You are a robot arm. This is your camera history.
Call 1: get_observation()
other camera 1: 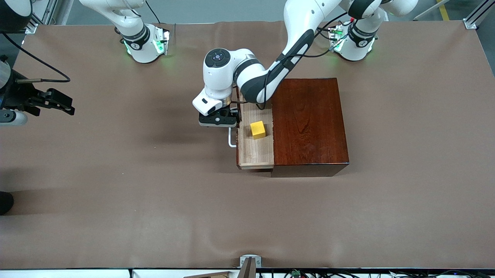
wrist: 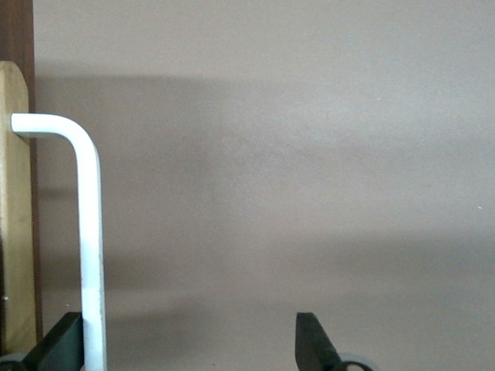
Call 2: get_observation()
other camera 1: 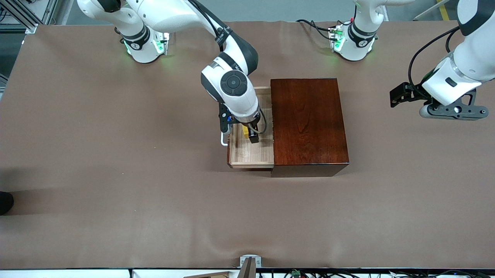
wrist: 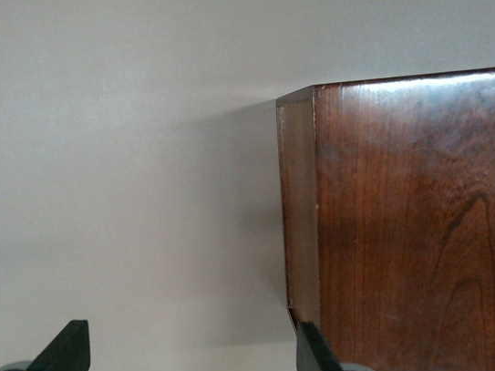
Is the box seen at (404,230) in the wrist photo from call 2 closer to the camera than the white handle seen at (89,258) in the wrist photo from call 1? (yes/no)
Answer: no
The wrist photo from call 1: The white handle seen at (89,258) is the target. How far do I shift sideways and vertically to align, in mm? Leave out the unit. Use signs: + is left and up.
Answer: [37, 45]
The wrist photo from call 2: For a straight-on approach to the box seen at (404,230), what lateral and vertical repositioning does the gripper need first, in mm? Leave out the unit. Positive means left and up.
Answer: [-197, 22]
